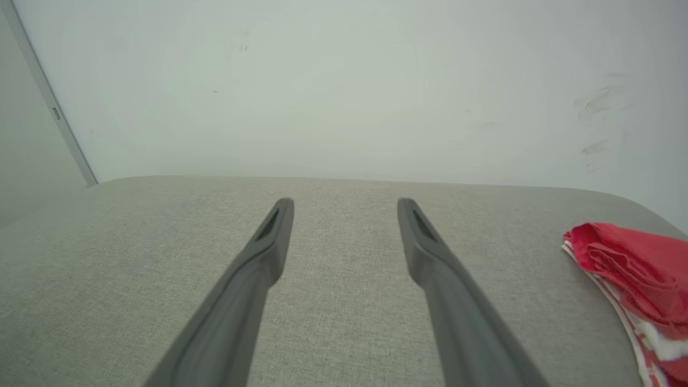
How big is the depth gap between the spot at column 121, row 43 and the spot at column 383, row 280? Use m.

0.416

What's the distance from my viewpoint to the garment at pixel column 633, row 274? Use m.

0.193

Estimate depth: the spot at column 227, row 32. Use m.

0.600

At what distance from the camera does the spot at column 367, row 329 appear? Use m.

0.217

